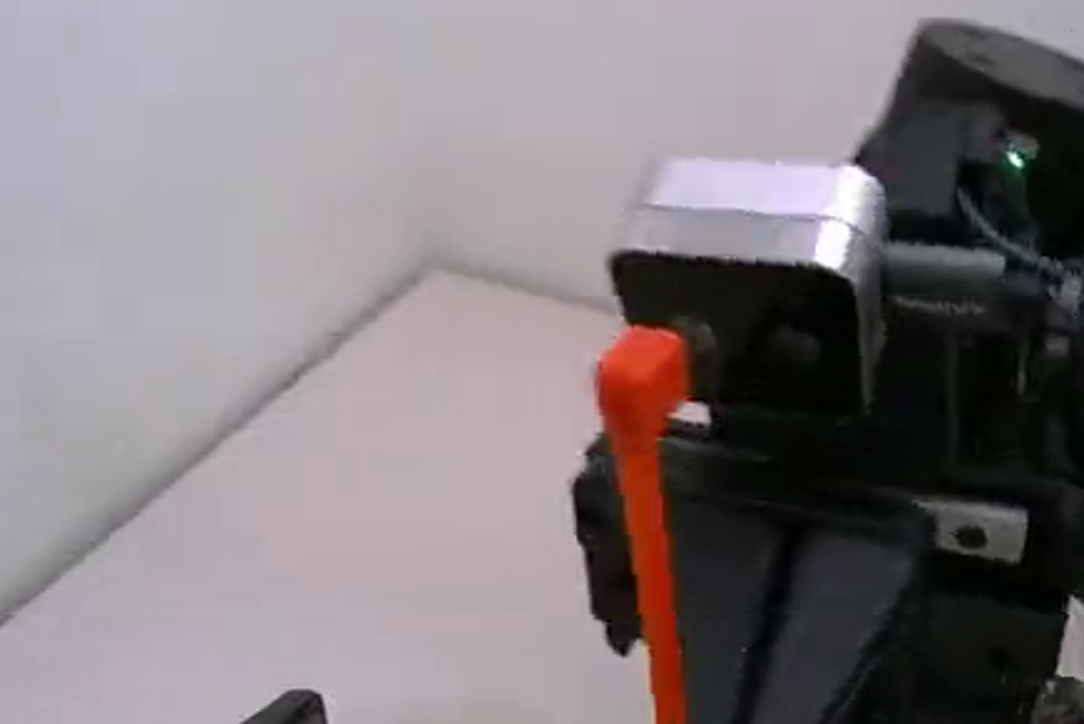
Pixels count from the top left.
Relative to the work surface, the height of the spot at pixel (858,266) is 437 millimetres.
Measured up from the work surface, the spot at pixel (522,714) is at 0 millimetres.
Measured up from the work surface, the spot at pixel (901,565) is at 385 millimetres.
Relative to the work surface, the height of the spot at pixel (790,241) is 439 millimetres.
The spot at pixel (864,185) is 446 millimetres above the work surface.
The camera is 499 millimetres above the work surface.
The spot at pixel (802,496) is 383 millimetres above the work surface.
